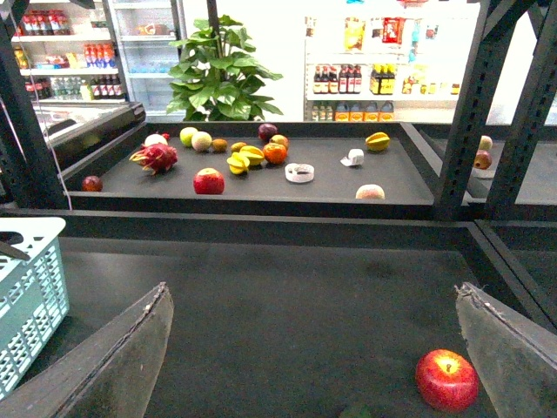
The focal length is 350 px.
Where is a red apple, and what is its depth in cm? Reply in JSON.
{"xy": [207, 180], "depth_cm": 105.1}
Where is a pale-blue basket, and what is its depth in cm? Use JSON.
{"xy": [33, 293], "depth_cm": 54.3}
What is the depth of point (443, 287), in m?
0.71
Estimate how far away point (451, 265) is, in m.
0.76
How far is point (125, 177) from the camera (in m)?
1.24
